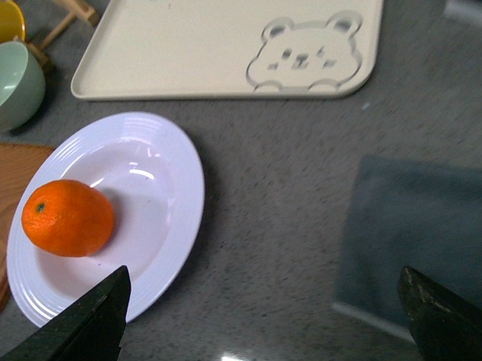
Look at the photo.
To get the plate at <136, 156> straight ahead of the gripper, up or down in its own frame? Down
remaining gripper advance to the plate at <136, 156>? 25.5 cm
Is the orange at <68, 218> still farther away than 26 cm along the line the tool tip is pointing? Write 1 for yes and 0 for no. 0
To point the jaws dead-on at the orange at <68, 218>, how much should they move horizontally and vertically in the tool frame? 14.7 cm to the left; 8.3 cm down
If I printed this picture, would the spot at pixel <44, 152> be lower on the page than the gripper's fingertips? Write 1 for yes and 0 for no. 0
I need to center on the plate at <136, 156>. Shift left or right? Left
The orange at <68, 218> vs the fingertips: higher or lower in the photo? Higher
